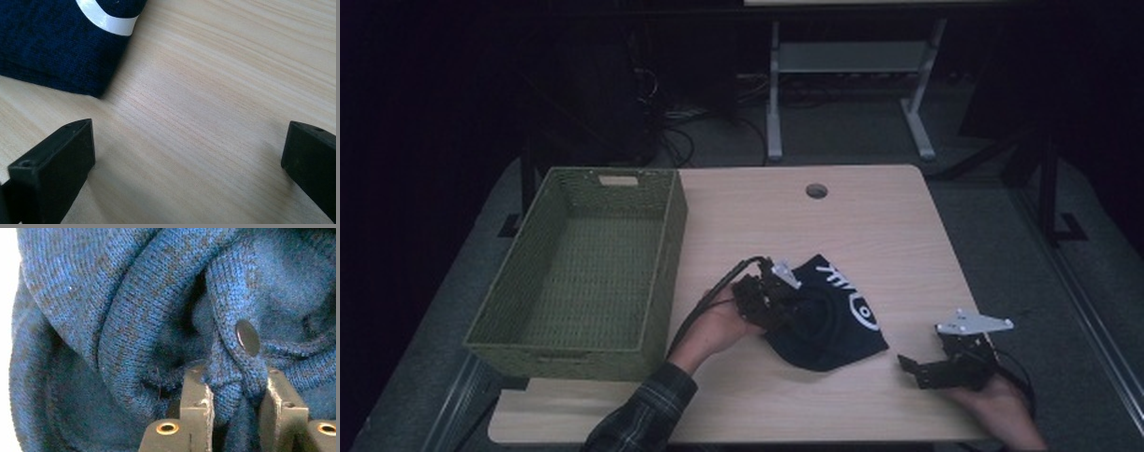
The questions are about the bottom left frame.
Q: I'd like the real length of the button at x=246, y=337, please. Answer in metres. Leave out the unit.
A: 0.012
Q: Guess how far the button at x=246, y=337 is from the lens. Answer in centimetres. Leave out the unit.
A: 9.0
